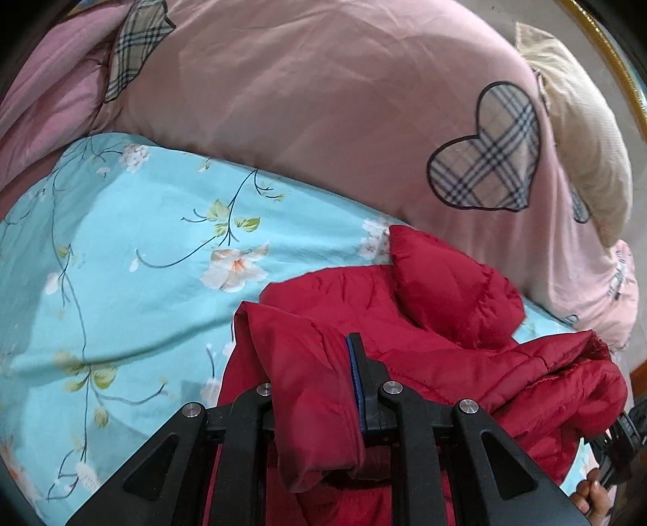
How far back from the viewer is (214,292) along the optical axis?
0.223 meters

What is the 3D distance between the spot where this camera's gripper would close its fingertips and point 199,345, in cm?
13.3

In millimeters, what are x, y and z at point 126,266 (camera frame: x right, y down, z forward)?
(-203, -5, 197)

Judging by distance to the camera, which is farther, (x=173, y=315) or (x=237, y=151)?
(x=237, y=151)

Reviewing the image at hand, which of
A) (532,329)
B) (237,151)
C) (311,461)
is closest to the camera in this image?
(311,461)

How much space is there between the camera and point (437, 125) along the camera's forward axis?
22.8cm

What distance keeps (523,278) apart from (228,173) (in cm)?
53.0

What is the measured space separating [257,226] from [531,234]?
1.367 ft

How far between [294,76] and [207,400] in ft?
1.070

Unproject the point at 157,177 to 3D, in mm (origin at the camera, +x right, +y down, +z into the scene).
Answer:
(-217, -121, 254)

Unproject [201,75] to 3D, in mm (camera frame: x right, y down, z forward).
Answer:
(-151, -238, 208)

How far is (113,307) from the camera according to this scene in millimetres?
173

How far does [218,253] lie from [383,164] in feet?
0.694

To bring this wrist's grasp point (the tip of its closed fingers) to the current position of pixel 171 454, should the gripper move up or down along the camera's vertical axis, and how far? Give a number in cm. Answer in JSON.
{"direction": "down", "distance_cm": 2.0}

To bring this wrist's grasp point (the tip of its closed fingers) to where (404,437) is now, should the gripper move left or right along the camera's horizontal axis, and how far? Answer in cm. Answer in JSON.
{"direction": "right", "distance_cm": 2.2}

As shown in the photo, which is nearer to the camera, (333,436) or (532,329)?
(333,436)

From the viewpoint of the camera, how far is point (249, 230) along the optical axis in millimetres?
266

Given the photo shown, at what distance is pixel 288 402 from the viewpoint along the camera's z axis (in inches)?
2.85

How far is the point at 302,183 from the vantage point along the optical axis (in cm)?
31.2

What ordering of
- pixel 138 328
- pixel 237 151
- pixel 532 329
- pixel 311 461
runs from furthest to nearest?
pixel 532 329 → pixel 237 151 → pixel 138 328 → pixel 311 461

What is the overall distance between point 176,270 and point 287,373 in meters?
0.193

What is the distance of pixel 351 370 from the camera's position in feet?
0.304

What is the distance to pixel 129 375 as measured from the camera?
0.151 m

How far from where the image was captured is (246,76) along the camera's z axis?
8.27 inches

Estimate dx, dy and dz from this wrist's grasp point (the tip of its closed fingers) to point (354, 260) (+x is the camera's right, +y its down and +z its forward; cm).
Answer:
(3.4, -4.7, 16.2)

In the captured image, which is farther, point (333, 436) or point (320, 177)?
point (320, 177)

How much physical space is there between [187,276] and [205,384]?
0.340 feet
